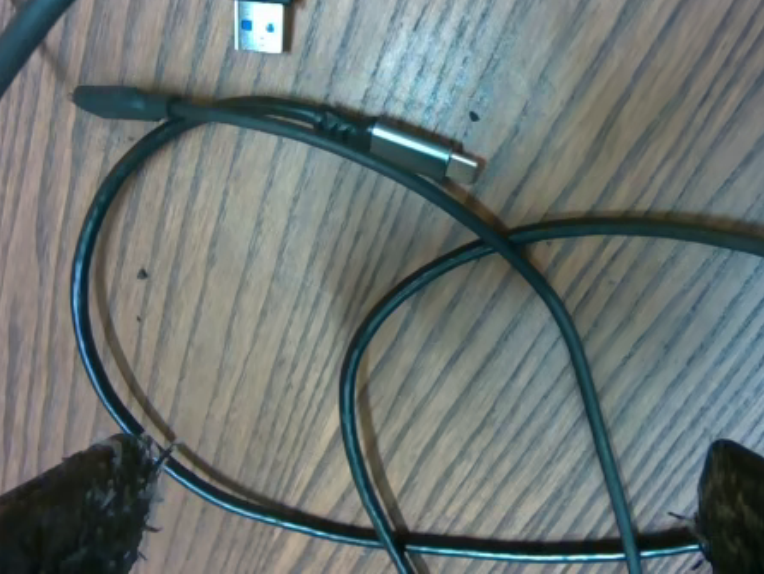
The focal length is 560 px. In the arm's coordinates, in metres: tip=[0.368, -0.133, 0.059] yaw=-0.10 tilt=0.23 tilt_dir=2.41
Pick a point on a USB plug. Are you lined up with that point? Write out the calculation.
USB plug: pixel (264, 5)
Spot straight below the gripper: (478, 321)
Offset right in the picture: about -0.057 m
Offset up in the picture: about 0.083 m
Picture right, in the arm's axes = (cos(yaw), sin(yaw)) = (cos(-0.10), sin(-0.10)) = (0.995, -0.100)
Picture up, in the arm's axes = (-sin(yaw), cos(yaw)) = (0.100, 0.995)
Move = offset right * picture right + offset up * picture up = -0.057 * (0.995, -0.100) + 0.083 * (0.100, 0.995) = (-0.048, 0.088) m
Goal = tip + move = (0.368, -0.133) + (-0.048, 0.088) = (0.320, -0.045) m
Distance to move = sqrt((-0.048)^2 + 0.088^2) = 0.100 m
Lined up (within 0.02 m)? 0.100 >= 0.02, so no
